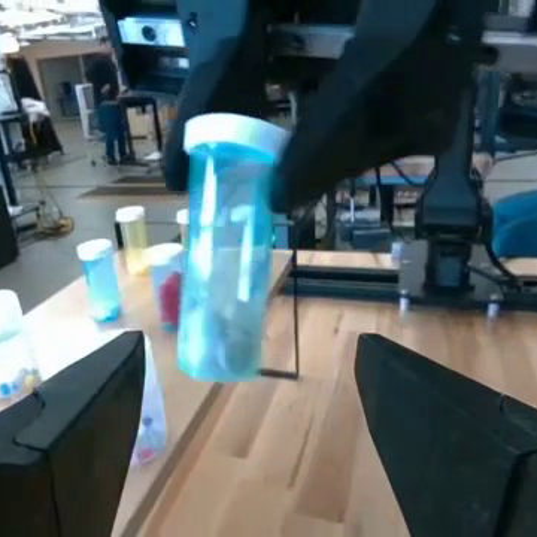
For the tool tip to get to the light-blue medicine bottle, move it 0.8 centimetres to the left, 1.6 centimetres up and 2.0 centimetres forward.
